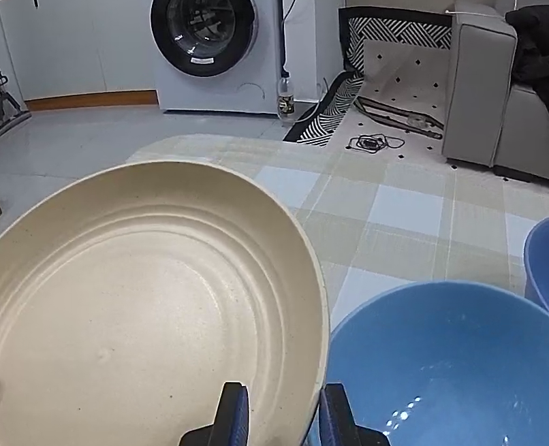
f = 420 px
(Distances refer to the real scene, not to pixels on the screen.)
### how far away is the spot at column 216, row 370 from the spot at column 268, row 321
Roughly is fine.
29 mm

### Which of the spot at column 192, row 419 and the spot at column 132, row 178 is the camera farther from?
the spot at column 132, row 178

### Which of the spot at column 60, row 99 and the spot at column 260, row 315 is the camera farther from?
the spot at column 60, row 99

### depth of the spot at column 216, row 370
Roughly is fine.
159 mm

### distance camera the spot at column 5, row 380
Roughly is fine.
159 mm

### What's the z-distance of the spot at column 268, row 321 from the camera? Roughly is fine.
161 mm

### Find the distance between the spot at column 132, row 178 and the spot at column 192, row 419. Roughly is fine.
120 mm

